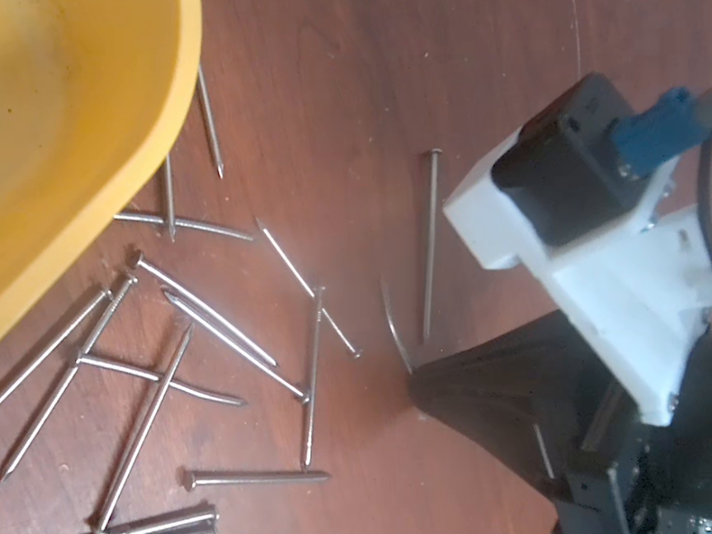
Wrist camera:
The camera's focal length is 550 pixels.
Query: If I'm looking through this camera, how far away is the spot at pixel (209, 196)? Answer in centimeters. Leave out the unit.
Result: 20.3
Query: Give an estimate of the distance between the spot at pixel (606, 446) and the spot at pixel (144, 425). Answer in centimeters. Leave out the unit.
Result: 15.6
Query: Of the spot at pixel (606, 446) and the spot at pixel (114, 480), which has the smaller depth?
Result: spot at pixel (114, 480)
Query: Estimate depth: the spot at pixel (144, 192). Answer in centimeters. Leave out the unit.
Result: 18.5
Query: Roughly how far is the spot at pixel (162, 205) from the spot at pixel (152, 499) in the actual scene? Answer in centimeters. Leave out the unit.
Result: 9.8
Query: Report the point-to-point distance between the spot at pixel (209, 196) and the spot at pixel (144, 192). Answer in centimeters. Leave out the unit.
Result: 2.6
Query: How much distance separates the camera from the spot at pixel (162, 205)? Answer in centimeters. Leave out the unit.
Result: 18.9
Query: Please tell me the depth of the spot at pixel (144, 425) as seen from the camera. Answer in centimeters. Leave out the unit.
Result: 17.7
